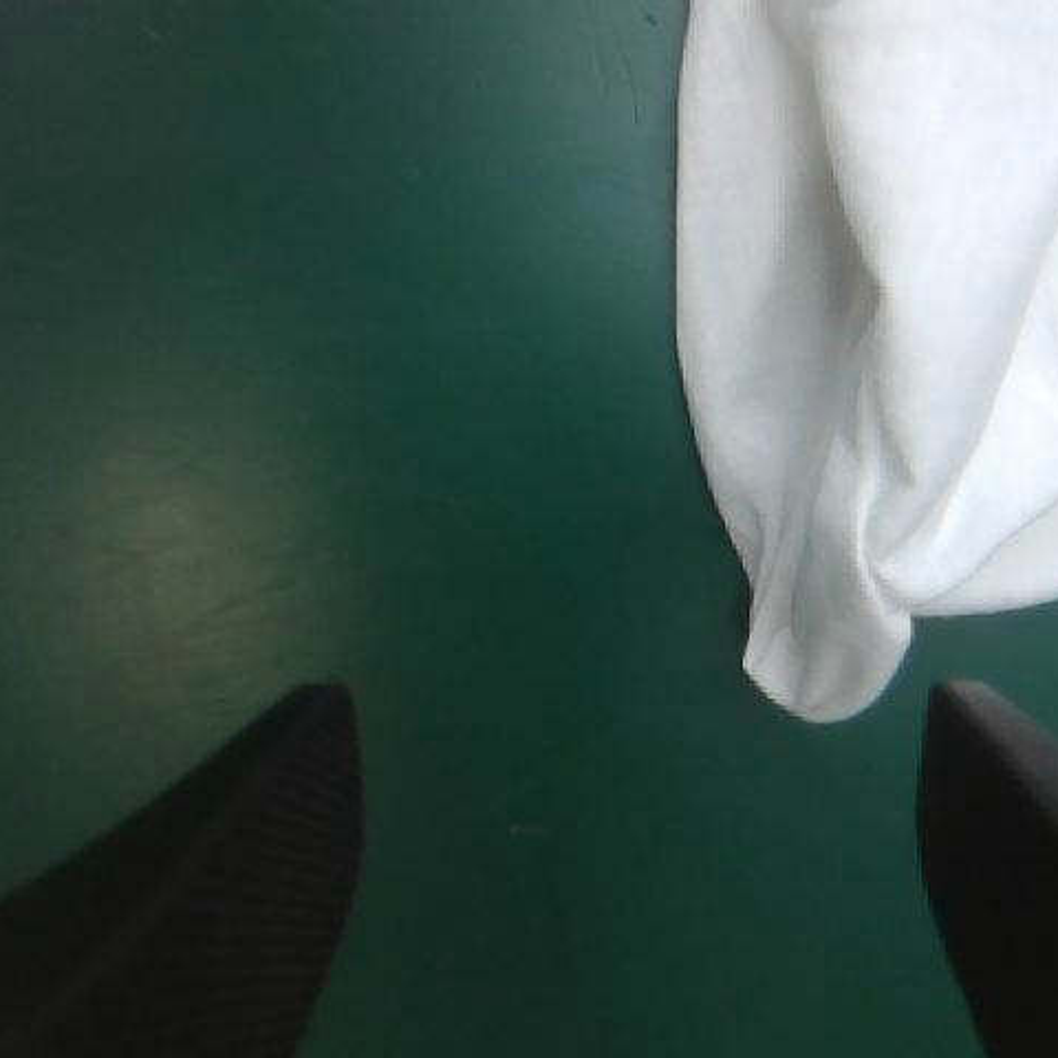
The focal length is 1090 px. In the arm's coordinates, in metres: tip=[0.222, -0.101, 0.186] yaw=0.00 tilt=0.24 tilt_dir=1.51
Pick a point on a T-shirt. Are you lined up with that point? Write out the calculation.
T-shirt: at (825, 640)
Where the gripper would land: (637, 564)
Offset right in the image ≈ 0.035 m
Offset up in the image ≈ -0.012 m
Image right, in the arm's axes = (cos(yaw), sin(yaw)) = (cos(0.00), sin(0.00)) = (1.000, 0.000)
Image up, in the arm's axes = (-sin(yaw), cos(yaw)) = (0.000, 1.000)
Move = offset right · image right + offset up · image up = 0.035 · (1.000, 0.000) + (-0.012) · (0.000, 1.000) = (0.035, -0.012) m
Goal = tip + move = (0.222, -0.101) + (0.035, -0.012) = (0.257, -0.113) m
Length of the move = √(0.035² + (-0.012)²) = 0.037 m
Lined up (within 0.02 m)? 0.037 ≥ 0.02, so no
